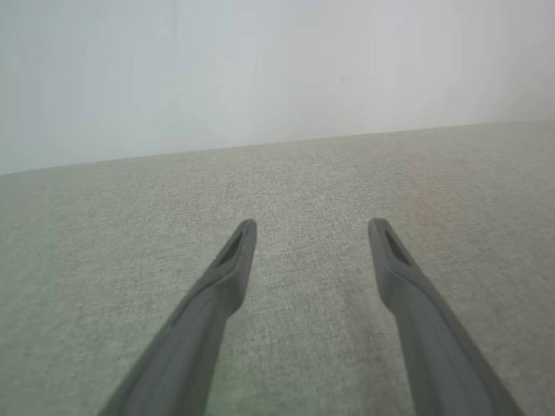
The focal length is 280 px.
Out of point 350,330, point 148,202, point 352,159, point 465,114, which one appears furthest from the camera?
point 465,114

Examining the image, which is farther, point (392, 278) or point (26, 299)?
point (26, 299)

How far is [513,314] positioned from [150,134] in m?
0.476

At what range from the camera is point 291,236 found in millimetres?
155

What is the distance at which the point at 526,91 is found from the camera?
50.2 cm

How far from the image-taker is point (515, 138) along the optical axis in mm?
277

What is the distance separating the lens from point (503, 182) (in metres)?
0.191

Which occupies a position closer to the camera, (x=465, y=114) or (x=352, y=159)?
(x=352, y=159)

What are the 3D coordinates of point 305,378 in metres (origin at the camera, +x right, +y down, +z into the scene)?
(0.010, 0.060, 0.094)

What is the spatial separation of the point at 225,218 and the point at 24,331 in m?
0.103

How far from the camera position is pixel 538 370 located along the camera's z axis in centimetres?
8.7

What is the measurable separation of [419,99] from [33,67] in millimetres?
577

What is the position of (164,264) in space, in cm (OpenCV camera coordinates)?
(-5.6, 2.9, 14.6)

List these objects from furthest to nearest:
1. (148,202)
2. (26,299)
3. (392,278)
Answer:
1. (148,202)
2. (26,299)
3. (392,278)

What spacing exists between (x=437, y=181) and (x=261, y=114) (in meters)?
0.325

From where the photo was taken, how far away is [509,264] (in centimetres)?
12.6

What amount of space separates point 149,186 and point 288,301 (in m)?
0.156

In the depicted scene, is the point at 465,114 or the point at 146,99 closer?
the point at 146,99

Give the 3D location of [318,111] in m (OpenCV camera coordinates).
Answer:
(0.069, -0.160, 0.467)

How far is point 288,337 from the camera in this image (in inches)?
4.21

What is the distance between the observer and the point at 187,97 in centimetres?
42.9

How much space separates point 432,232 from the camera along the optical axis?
0.149 meters

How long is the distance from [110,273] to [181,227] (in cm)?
4.3
